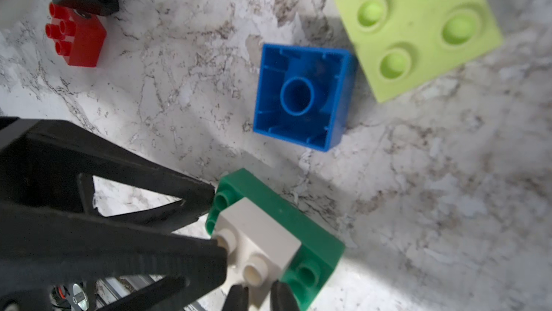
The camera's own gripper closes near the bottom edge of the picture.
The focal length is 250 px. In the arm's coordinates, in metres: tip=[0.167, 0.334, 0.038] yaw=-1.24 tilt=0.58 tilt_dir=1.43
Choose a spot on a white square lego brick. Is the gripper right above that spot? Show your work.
White square lego brick: pixel (262, 246)
Going straight down, the gripper lands at: (254, 300)
Gap right in the image ≈ 0.001 m
Gap up in the image ≈ 0.020 m
Image right, in the arm's axes = (cos(yaw), sin(yaw)) = (cos(-1.24), sin(-1.24)) = (0.325, -0.946)
Image up, in the arm's axes = (-sin(yaw), cos(yaw)) = (0.946, 0.325)
Move = gap right * image right + gap up * image up = 0.001 * (0.325, -0.946) + 0.020 * (0.946, 0.325) = (0.019, 0.006) m
Goal = tip + move = (0.167, 0.334) + (0.019, 0.006) = (0.186, 0.340) m
Distance to move = sqrt(0.019^2 + 0.006^2) = 0.01992 m
Lined up (within 0.02 m)? 0.01992 < 0.02, so yes
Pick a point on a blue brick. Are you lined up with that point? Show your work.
Blue brick: pixel (307, 78)
Going straight down, the gripper lands at: (254, 300)
Gap right in the image ≈ 0.010 m
Gap up in the image ≈ 0.077 m
Image right, in the arm's axes = (cos(yaw), sin(yaw)) = (cos(-1.24), sin(-1.24)) = (0.325, -0.946)
Image up, in the arm's axes = (-sin(yaw), cos(yaw)) = (0.946, 0.325)
Move = gap right * image right + gap up * image up = 0.010 * (0.325, -0.946) + 0.077 * (0.946, 0.325) = (0.076, 0.016) m
Goal = tip + move = (0.167, 0.334) + (0.076, 0.016) = (0.243, 0.350) m
Distance to move = sqrt(0.076^2 + 0.016^2) = 0.078 m
Lined up (within 0.02 m)? 0.078 >= 0.02, so no
